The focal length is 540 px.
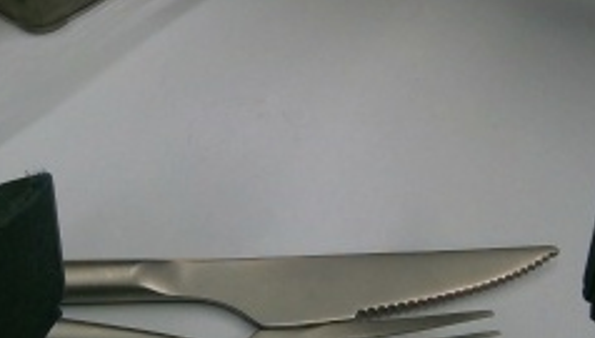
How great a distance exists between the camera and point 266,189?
7.14 inches

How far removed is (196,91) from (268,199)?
57 mm

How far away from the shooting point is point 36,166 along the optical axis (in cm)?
17.2

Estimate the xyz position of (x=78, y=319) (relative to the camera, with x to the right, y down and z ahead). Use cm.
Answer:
(-5.8, 4.0, 14.2)

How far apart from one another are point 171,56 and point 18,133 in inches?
2.65

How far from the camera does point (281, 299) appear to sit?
0.154 metres

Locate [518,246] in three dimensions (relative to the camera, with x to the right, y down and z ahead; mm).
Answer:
(73, 26, 183)

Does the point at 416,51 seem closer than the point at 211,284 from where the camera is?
No

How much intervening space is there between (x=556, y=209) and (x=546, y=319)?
4.7 cm

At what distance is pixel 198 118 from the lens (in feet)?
0.648

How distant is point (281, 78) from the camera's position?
22.0 cm

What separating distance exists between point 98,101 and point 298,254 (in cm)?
9.4

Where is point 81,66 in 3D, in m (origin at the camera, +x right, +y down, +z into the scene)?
(-0.084, -0.040, 0.206)

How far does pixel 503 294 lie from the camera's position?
16.9cm

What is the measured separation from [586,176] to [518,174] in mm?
28

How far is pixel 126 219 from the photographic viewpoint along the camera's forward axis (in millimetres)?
165

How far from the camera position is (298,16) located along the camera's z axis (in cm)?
25.1

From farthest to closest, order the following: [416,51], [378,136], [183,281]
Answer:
1. [416,51]
2. [378,136]
3. [183,281]

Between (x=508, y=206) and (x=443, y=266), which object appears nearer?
(x=443, y=266)

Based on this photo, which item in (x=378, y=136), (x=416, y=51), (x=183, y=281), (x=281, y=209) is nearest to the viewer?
(x=183, y=281)

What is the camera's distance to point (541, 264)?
0.179 meters

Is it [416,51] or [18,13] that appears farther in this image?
[416,51]

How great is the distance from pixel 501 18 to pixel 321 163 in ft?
0.480
